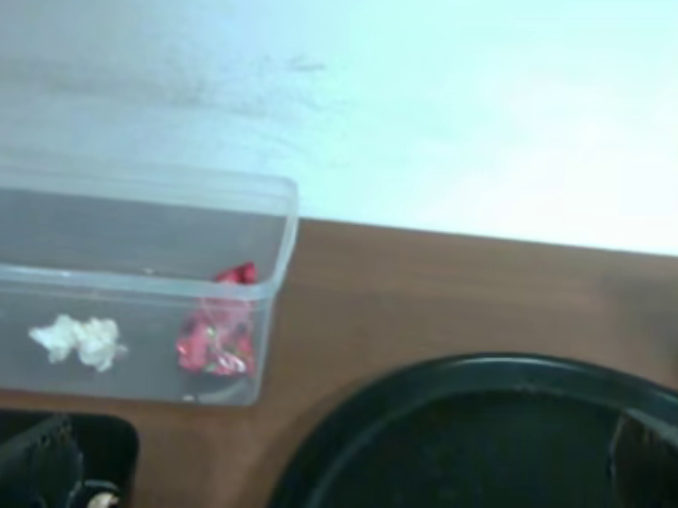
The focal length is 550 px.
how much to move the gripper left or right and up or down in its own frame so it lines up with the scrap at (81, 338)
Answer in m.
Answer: 0.157 metres to the left / 0.114 metres down.
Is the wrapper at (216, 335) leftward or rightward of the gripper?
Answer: Left.
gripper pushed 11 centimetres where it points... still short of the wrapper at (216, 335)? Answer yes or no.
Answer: Yes.
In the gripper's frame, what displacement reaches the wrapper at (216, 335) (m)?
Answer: 0.078 metres to the left / 0.112 metres down / 0.194 metres forward.
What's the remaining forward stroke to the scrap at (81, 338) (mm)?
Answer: About 192 millimetres.
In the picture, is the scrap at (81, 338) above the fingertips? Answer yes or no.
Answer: Yes.
